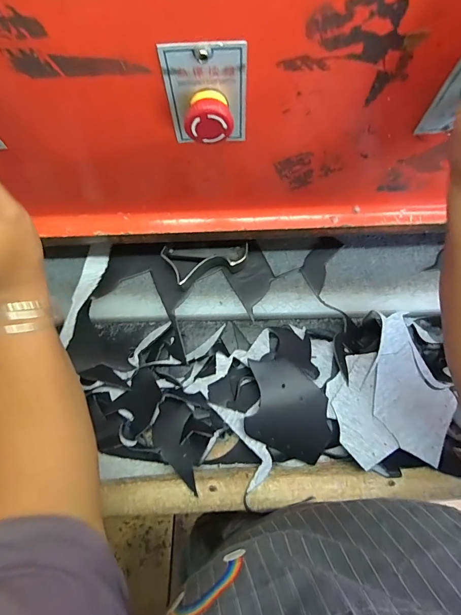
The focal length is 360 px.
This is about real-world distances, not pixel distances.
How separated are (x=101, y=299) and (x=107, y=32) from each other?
313 mm

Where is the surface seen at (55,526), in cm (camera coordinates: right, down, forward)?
(-12.0, 15.0, 25.0)

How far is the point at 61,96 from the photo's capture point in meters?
0.465

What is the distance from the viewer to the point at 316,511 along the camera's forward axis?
0.319m

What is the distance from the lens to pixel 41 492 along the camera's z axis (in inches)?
10.53

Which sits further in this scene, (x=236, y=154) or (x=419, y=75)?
(x=236, y=154)

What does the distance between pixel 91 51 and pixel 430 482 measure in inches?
20.03

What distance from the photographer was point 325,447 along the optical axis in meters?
0.439

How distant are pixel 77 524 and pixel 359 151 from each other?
15.43 inches

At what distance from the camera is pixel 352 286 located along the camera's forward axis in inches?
19.53

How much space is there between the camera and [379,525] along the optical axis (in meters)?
0.262

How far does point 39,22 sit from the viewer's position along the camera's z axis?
227 millimetres

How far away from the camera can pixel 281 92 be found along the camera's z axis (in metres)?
0.282

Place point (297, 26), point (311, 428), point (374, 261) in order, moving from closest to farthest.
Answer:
1. point (297, 26)
2. point (311, 428)
3. point (374, 261)

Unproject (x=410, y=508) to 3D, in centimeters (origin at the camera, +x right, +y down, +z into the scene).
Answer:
(13.4, 14.8, 27.0)

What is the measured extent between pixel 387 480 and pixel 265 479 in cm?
13.6

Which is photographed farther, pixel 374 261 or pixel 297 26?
pixel 374 261

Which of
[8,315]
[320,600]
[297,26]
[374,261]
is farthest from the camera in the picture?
[374,261]

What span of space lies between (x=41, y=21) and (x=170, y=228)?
23.7cm

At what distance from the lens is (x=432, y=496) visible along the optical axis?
15.74 inches

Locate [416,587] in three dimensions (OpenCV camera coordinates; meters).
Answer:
(0.109, 0.164, 0.213)

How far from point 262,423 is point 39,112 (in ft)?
1.566

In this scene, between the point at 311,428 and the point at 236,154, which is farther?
the point at 236,154
